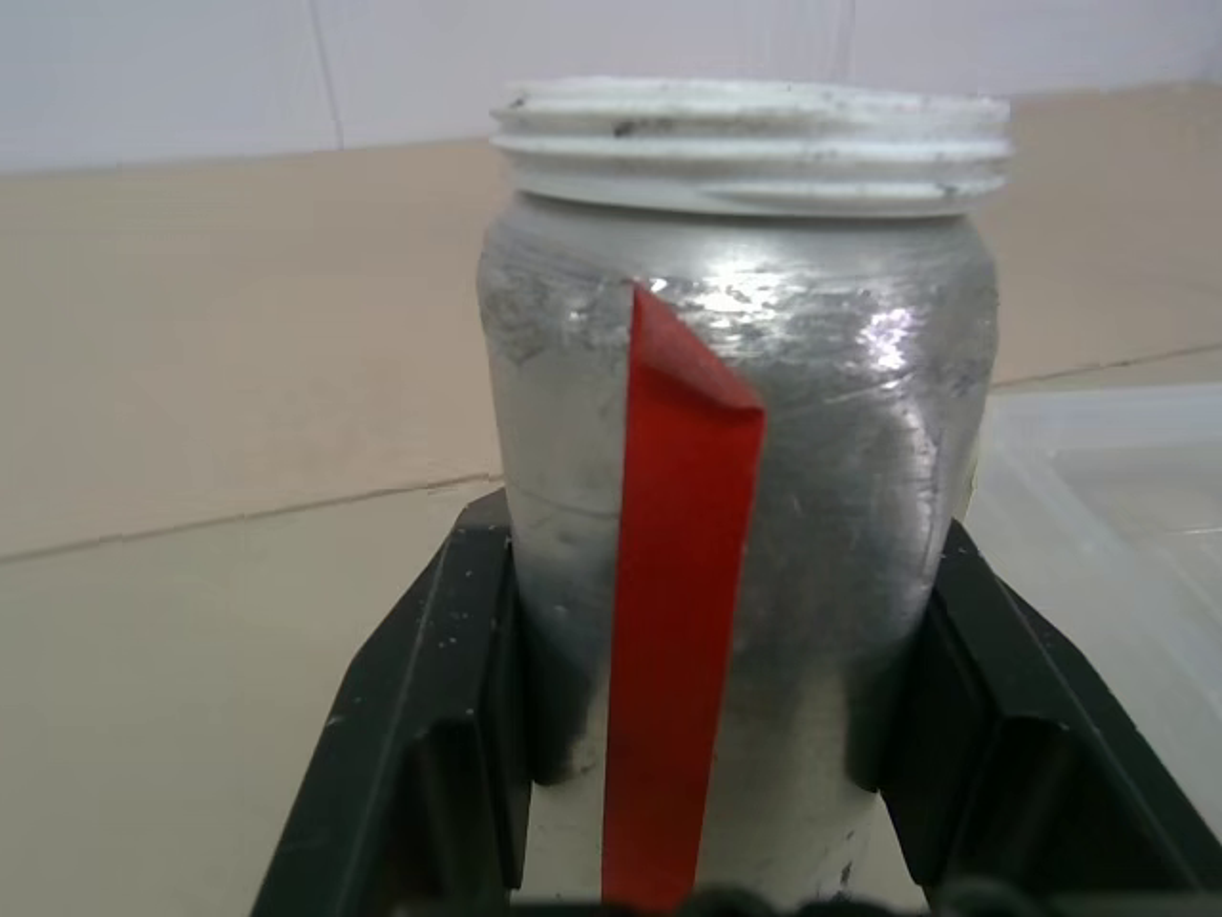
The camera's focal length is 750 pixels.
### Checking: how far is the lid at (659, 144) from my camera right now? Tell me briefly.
Relative to the camera, the lid at (659, 144) sits at a depth of 5.4 cm.

